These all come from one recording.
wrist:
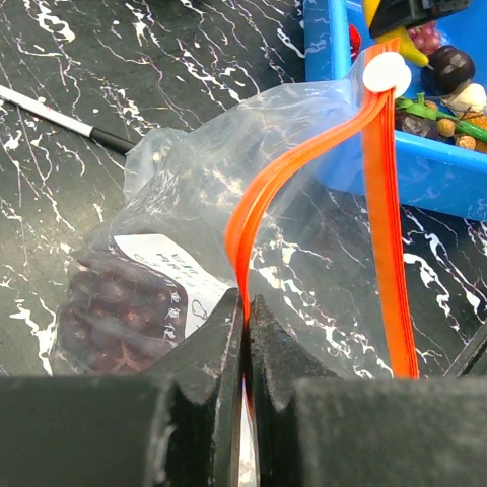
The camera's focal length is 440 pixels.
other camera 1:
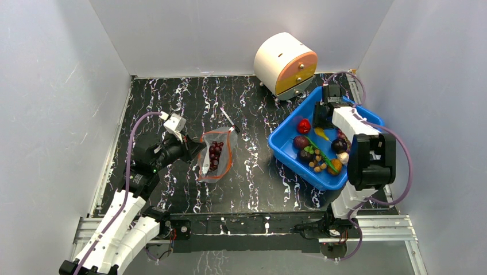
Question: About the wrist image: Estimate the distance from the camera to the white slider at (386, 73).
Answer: 15.5 cm.

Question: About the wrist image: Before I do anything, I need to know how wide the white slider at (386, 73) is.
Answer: 1.8 cm.

